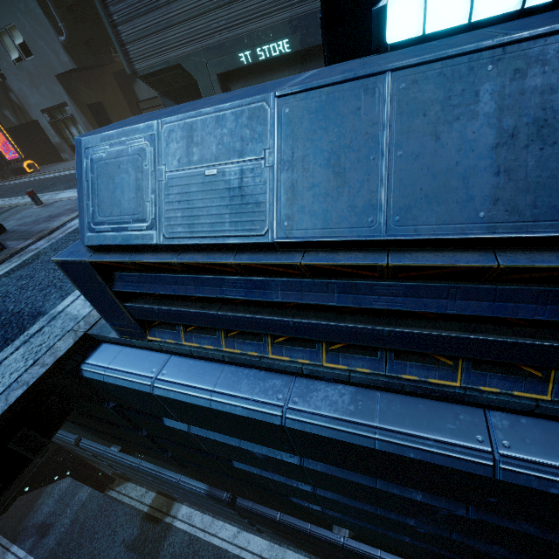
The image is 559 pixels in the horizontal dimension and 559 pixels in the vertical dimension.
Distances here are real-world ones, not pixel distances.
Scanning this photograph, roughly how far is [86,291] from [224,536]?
1326cm

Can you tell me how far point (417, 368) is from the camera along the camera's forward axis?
2.08m

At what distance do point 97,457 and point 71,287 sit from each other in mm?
8577

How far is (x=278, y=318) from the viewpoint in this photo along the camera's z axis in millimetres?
2182

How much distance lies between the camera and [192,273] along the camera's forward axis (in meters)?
2.29

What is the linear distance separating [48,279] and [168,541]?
12.6 meters

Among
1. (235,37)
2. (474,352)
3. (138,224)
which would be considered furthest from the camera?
(235,37)

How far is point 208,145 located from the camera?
1.95 m

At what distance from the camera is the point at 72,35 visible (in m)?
14.1

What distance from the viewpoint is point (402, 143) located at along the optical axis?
1487 millimetres

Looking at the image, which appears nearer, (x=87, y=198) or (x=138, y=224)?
(x=138, y=224)

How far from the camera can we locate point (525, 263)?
1.31 m

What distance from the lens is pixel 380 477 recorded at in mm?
2469

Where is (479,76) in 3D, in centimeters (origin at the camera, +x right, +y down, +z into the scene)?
(96, -98, 134)

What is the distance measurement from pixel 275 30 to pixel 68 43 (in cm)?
1173

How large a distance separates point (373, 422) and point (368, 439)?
131 mm

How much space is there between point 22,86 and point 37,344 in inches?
798

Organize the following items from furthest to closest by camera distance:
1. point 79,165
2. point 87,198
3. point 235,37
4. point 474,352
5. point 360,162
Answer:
point 235,37 → point 79,165 → point 87,198 → point 474,352 → point 360,162

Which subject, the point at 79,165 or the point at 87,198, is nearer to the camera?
the point at 87,198

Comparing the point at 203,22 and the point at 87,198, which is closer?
the point at 87,198

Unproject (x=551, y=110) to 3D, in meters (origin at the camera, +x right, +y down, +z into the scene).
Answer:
(1.22, -0.76, 1.25)

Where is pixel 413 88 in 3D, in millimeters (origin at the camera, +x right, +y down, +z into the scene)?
(697, -992, 1453)

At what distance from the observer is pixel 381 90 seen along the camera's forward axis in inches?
59.5
